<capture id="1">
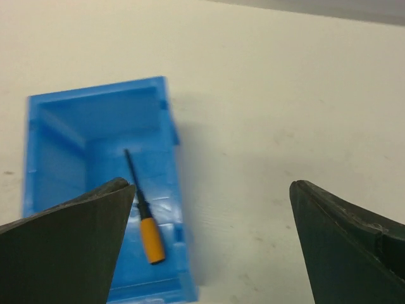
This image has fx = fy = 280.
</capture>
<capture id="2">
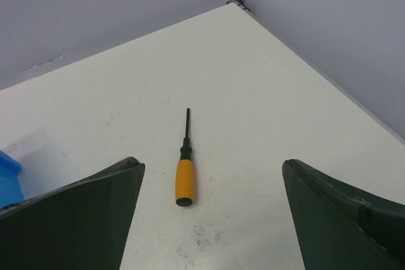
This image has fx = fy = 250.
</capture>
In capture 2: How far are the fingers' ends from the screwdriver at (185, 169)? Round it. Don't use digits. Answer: Fifteen centimetres
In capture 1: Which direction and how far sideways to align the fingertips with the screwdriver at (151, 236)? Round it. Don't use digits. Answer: Left by eight centimetres
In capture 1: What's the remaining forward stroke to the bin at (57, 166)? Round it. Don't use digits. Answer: Eleven centimetres
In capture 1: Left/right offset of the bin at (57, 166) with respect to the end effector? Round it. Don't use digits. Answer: Left by eighteen centimetres
